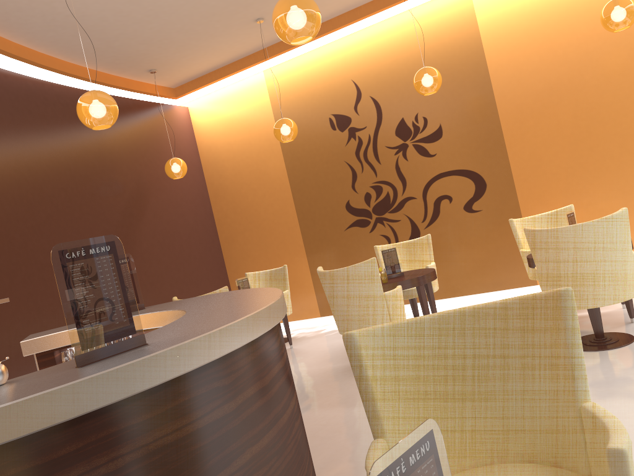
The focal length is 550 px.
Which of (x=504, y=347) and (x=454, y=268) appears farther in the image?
(x=454, y=268)

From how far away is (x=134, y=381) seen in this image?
167 cm

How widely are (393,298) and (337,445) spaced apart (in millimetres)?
1822

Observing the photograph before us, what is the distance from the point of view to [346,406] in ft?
13.8

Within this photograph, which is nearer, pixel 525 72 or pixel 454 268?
pixel 525 72

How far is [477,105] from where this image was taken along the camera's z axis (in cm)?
683

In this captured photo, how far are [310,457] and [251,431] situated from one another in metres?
0.75

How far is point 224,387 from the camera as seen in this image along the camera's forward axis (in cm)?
201

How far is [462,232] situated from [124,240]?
14.3 ft

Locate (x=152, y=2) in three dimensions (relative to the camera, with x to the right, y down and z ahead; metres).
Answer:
(-1.67, -2.39, 5.57)

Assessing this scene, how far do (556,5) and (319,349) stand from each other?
4822 mm

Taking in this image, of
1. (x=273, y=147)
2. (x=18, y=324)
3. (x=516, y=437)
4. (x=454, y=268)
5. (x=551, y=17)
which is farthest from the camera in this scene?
(x=273, y=147)

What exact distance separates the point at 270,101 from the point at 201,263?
266 centimetres

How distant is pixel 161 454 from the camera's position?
5.74 feet

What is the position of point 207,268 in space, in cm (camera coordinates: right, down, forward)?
(-171, 47, 852)

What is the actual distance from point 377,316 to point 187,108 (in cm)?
549

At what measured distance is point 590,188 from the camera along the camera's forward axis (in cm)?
636

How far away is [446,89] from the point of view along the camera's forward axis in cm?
698

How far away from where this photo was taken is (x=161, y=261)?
767 cm

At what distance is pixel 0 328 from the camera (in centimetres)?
500

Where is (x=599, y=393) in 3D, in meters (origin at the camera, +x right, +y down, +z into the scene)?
(1.72, 0.95, 3.36)

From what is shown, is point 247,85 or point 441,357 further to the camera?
point 247,85

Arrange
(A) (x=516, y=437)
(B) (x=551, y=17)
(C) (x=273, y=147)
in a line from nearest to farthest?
(A) (x=516, y=437), (B) (x=551, y=17), (C) (x=273, y=147)
